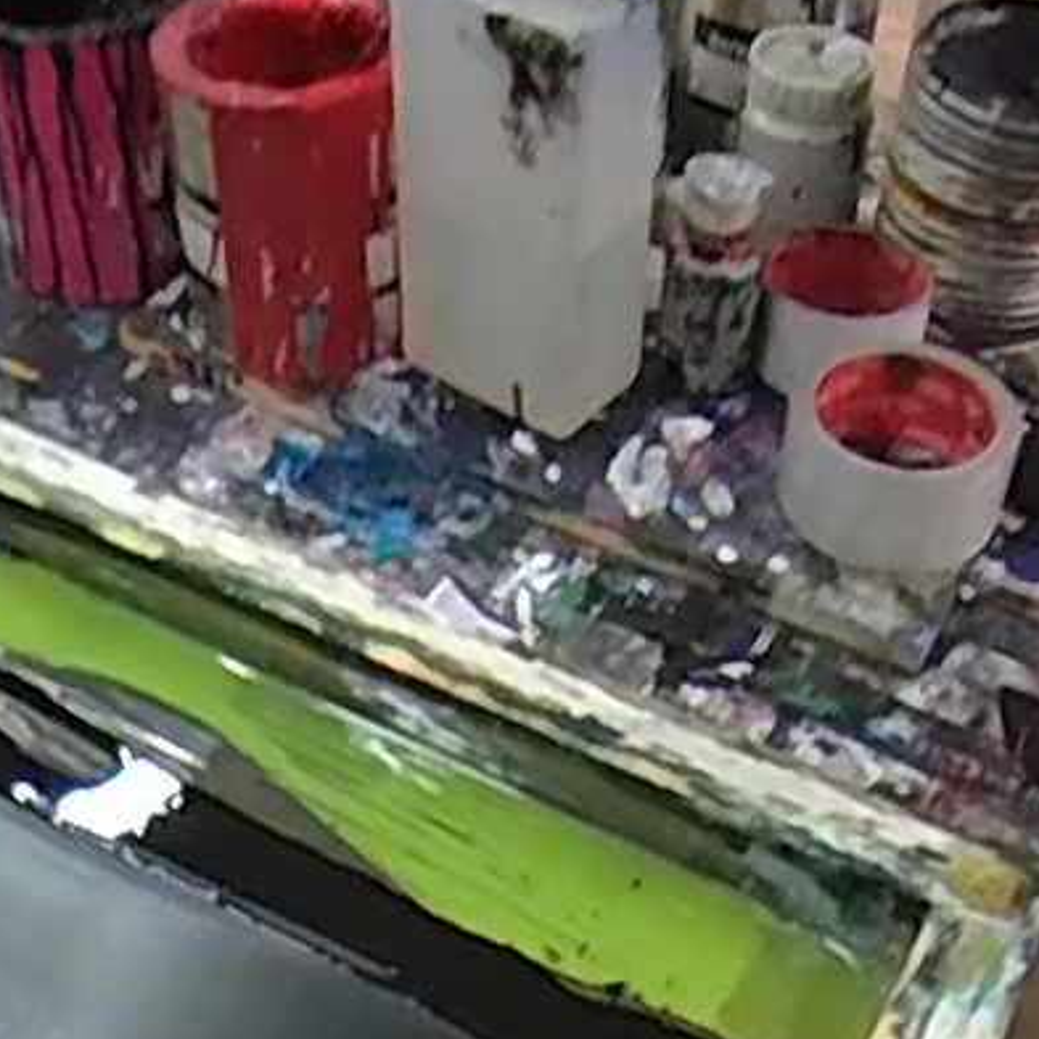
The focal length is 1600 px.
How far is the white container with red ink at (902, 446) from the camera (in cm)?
68.2
